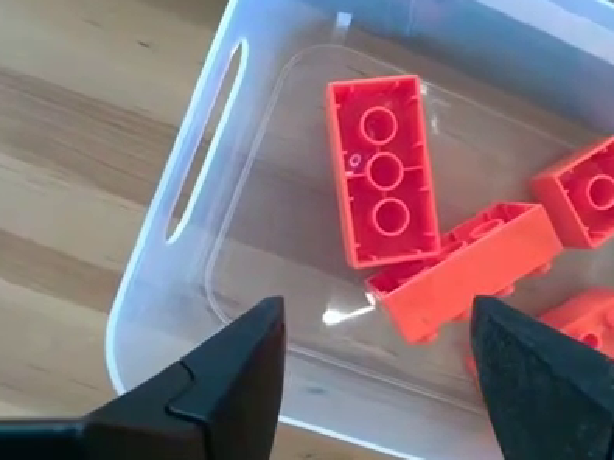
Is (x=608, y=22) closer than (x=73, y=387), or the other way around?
(x=608, y=22)

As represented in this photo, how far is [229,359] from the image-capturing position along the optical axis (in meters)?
0.076

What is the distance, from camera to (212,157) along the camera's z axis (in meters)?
0.198

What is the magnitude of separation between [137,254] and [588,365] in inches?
3.66

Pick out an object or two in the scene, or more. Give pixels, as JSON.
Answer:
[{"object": "clear tray", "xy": [179, 246]}]

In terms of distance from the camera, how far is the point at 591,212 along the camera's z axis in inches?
7.19

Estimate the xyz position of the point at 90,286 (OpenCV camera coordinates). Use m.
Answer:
(-0.083, 0.022, 0.198)

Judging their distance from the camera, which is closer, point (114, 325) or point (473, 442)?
point (114, 325)

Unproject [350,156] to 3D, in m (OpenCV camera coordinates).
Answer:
(0.015, -0.026, 0.175)

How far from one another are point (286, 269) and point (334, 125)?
0.063m

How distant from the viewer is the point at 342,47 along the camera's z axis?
0.643ft

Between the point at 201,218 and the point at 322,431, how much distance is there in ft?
0.328

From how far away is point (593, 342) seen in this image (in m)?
0.182

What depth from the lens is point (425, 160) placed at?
0.175 meters

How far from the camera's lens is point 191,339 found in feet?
0.665

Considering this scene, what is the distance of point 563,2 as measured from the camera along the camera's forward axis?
0.421 ft

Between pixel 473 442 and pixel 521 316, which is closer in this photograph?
pixel 521 316
